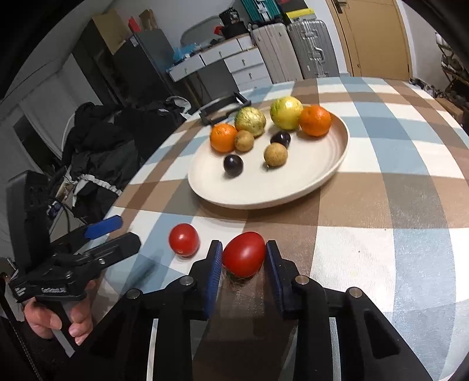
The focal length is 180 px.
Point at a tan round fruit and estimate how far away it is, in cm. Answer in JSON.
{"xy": [245, 139], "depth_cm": 22.1}
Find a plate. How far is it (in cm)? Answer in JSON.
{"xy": [313, 160], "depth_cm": 18.1}
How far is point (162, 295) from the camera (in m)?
0.070
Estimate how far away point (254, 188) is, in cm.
18.7
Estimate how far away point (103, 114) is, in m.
0.557
